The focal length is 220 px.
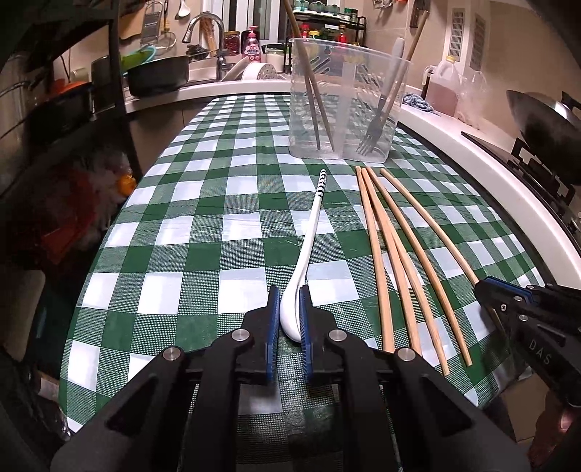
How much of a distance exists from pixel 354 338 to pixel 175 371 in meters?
0.066

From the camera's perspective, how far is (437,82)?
1.775 feet

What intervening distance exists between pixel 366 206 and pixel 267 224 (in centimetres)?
9.3

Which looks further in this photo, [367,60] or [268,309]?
[367,60]

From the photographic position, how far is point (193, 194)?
8.12 inches

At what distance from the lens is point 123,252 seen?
0.147 m

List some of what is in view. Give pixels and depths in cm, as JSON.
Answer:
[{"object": "fork", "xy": [374, 127], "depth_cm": 25.4}]

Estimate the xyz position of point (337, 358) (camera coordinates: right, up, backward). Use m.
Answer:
(0.017, -0.044, -0.070)

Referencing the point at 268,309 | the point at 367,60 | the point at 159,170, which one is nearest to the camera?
the point at 268,309

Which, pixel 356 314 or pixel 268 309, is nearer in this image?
pixel 268 309

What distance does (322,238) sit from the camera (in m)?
0.173

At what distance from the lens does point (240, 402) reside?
87 mm

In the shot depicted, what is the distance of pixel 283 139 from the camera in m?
0.317

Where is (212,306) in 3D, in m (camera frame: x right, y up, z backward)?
(-0.048, -0.043, -0.126)

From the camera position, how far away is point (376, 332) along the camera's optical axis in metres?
0.118

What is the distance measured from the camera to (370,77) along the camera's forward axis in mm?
204

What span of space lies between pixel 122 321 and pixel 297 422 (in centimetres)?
12.2

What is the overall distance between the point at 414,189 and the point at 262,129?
0.261 m
